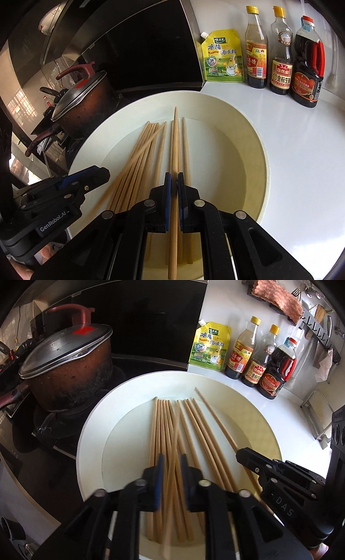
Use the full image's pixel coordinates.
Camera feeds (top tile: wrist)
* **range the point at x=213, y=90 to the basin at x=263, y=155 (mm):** 291
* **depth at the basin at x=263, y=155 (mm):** 107
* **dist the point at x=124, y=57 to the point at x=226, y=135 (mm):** 463
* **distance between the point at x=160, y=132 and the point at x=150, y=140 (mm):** 27
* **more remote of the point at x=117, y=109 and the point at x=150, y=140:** point at x=117, y=109
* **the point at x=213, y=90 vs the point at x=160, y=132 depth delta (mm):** 92
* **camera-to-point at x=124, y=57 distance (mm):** 394
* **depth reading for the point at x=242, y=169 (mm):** 162
